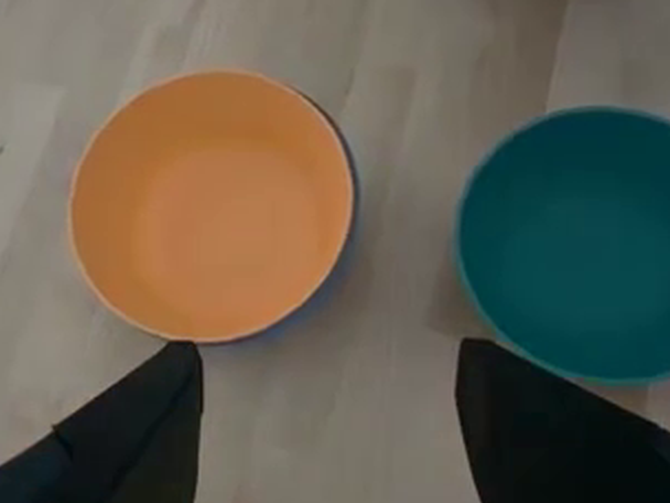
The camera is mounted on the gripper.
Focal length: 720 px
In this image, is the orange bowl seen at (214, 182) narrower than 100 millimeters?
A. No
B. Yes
A
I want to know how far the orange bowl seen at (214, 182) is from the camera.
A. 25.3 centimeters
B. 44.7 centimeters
B
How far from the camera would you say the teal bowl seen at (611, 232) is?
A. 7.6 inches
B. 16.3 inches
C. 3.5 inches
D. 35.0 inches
B
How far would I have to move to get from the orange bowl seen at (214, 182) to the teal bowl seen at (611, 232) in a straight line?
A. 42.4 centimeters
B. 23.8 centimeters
B
